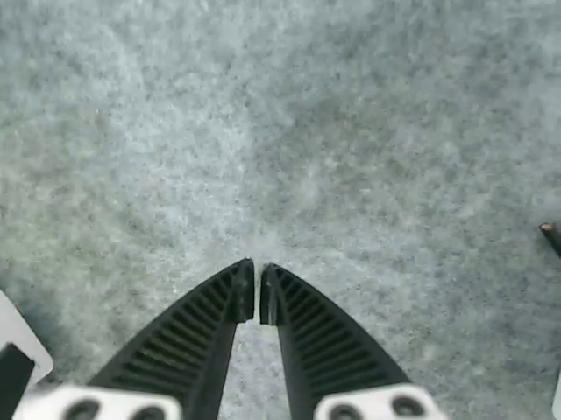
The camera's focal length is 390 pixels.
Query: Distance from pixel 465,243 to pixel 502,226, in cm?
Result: It's about 1.4 cm.
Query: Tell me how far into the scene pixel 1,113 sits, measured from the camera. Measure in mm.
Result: Depth: 141 mm.
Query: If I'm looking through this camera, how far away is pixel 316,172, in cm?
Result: Looks like 13.9 cm.
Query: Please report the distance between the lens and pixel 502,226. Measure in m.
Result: Roughly 0.140 m from the viewpoint.
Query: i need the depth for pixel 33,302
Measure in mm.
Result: The camera is 156 mm from pixel 33,302.
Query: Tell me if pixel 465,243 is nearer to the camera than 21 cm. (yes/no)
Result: yes
